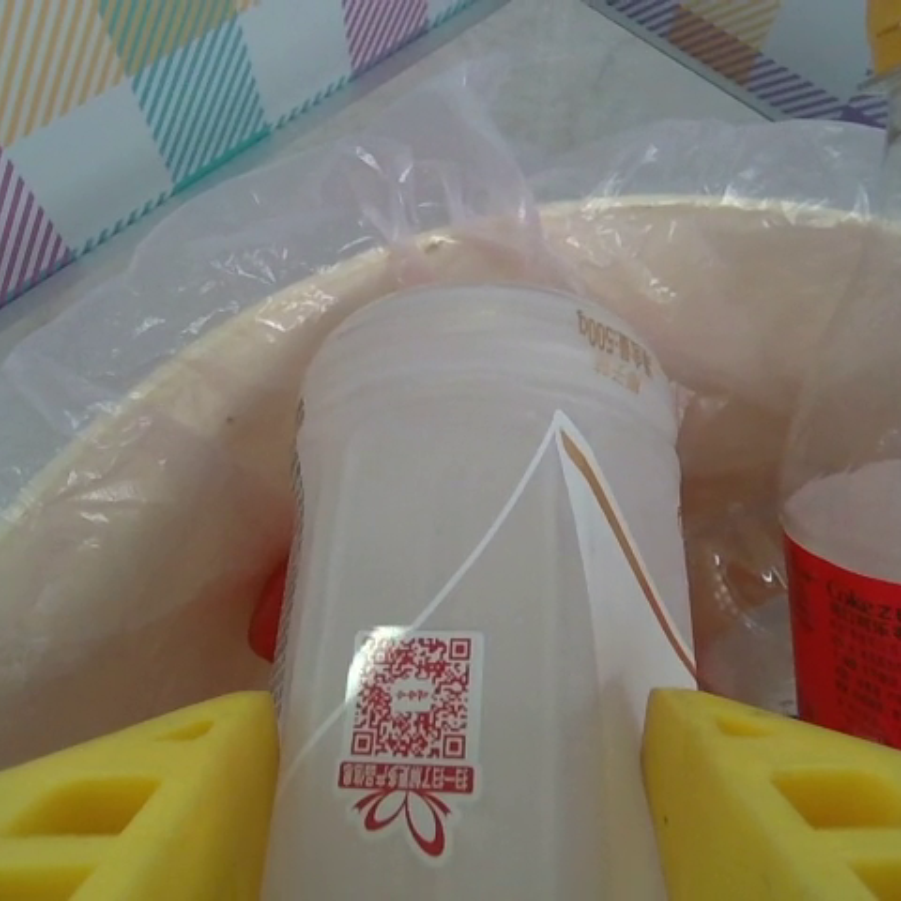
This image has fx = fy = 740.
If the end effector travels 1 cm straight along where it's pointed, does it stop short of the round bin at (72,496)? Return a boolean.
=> True
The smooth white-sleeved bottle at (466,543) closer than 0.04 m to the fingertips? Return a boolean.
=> True
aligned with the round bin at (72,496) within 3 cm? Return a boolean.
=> False
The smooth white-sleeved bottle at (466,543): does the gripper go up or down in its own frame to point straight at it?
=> Up
